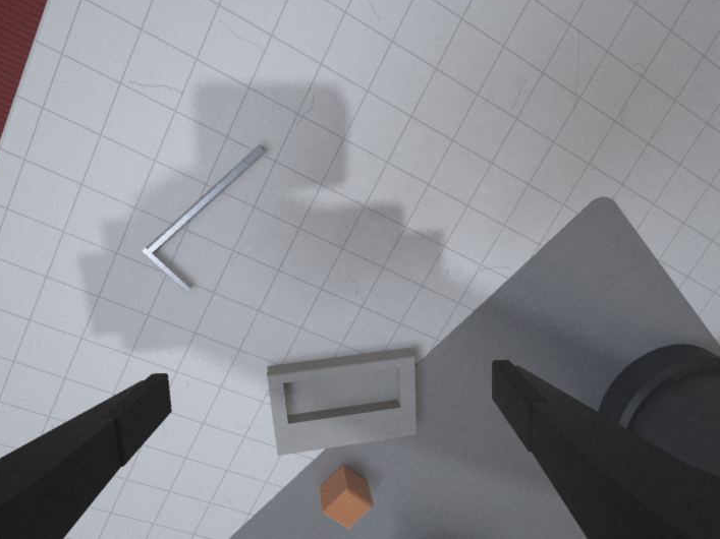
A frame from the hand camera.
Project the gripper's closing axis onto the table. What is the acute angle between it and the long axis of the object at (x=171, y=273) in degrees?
38

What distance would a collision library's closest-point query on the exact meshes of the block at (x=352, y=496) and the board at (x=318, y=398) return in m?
0.020

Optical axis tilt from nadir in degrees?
20

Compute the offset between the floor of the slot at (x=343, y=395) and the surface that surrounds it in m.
0.008

